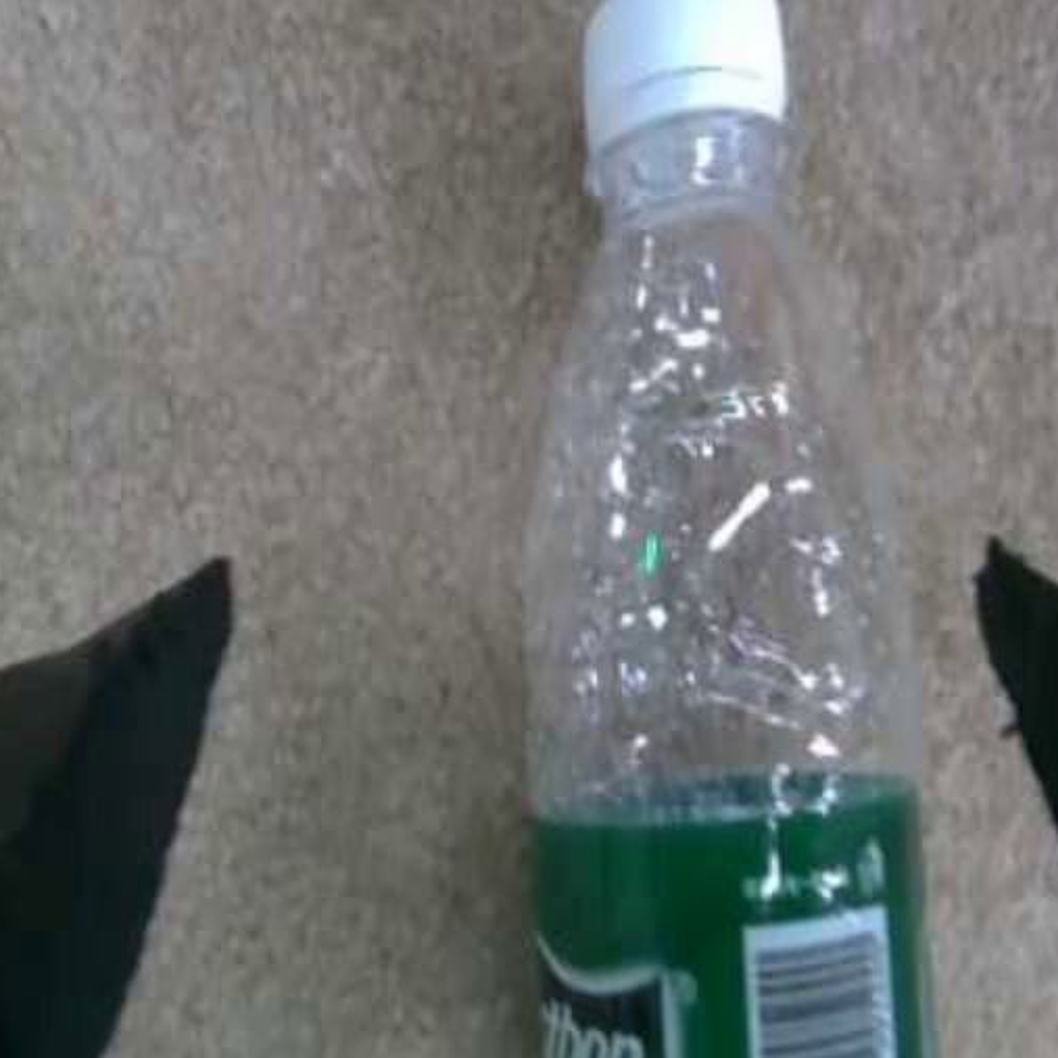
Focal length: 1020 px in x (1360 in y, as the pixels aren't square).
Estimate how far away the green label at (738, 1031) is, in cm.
14.0
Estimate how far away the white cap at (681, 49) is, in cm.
15.1
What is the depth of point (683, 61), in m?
0.148
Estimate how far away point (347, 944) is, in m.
0.166
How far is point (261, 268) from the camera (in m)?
0.165
